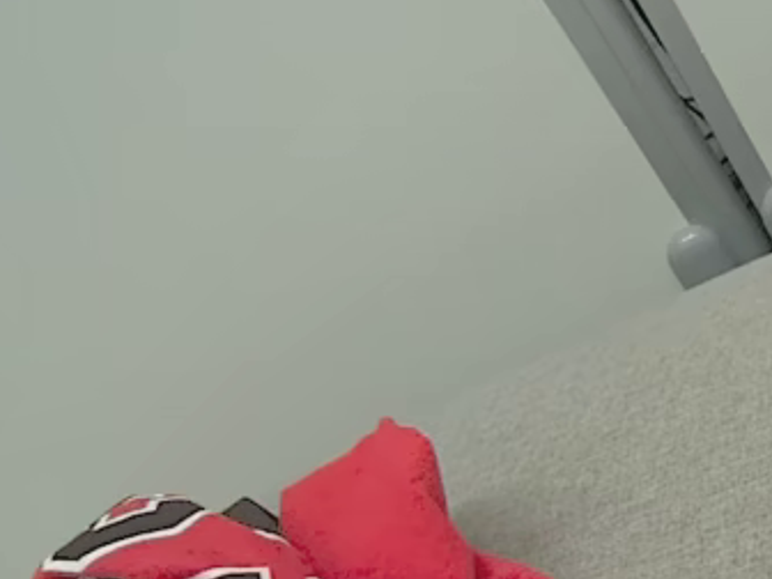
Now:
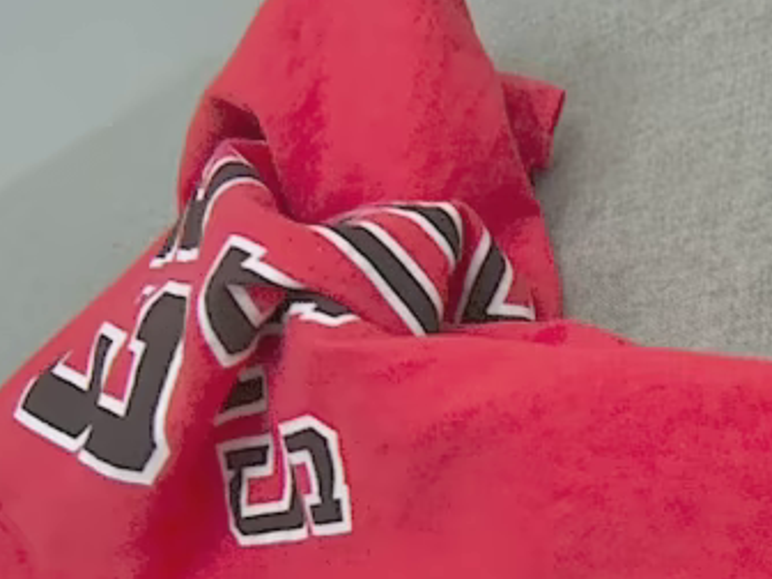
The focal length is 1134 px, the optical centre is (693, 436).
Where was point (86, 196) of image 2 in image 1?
out of view
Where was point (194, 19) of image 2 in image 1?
[177, 482]
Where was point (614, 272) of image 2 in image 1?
out of view
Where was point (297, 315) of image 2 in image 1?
moved
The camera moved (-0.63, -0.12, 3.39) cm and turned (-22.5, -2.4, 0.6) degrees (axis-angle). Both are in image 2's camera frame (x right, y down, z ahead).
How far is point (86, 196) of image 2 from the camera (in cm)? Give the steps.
Match in image 1: out of view, so can't triangulate
Depth ≈ 46.9 cm
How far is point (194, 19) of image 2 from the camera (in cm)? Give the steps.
Match in image 1: (177, 482)
Lens distortion: small
With the camera's turn undone = (177, 482) rotated by (22.5, 2.4, -0.6) degrees = (202, 28)
Disparity in y = 28 − 19 = 9 px, too small to triangulate
Depth ≈ 85.6 cm
